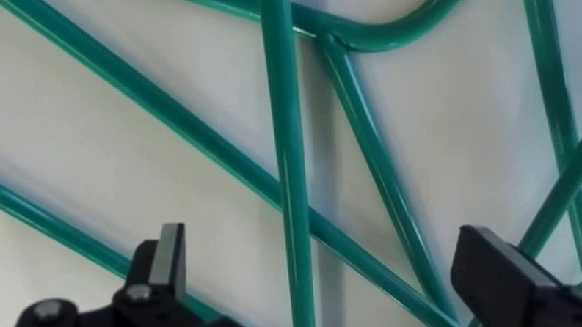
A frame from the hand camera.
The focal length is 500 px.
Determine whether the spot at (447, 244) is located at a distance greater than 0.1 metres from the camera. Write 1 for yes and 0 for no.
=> 1
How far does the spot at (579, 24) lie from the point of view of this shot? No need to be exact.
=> ~0.19 metres
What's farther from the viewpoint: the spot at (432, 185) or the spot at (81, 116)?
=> The spot at (432, 185)
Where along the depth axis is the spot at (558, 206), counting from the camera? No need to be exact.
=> ~0.20 metres
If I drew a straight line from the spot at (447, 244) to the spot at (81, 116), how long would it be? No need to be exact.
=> ~0.16 metres
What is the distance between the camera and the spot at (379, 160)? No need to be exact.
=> ~0.19 metres
